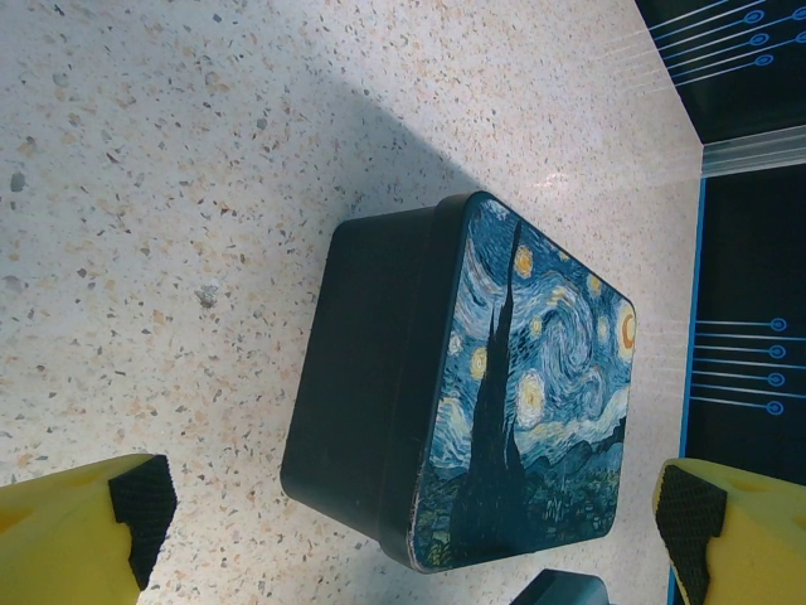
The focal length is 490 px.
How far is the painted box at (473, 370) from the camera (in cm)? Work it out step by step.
Real size: about 12.6 cm
Edge pixels: (430, 572), (509, 210)
Size in the image = sqrt((509 - 430)^2 + (572 - 210)^2) = 371 px
Depth = focal length * real size / size in the image = 490 * 12.6 / 371 = 16.6 cm
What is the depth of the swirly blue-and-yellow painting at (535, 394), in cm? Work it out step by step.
Real size: about 12.5 cm
Edge pixels: (507, 554), (561, 250)
Size in the image = sqrt((561 - 507)^2 + (554 - 250)^2) = 309 px
Depth = focal length * real size / size in the image = 490 * 12.5 / 309 = 19.8 cm
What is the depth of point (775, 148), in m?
0.688
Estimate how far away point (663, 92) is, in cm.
57.1
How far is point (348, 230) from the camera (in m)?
0.213
